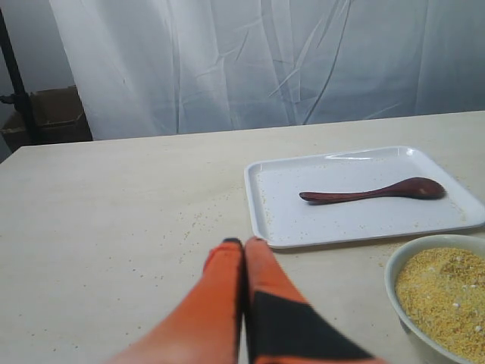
| left/right shift for the bowl at pixel (391, 282) | Right by 126 mm. |
| tray pixel | (273, 221) |
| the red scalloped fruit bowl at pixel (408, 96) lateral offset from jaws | Not in the image. |
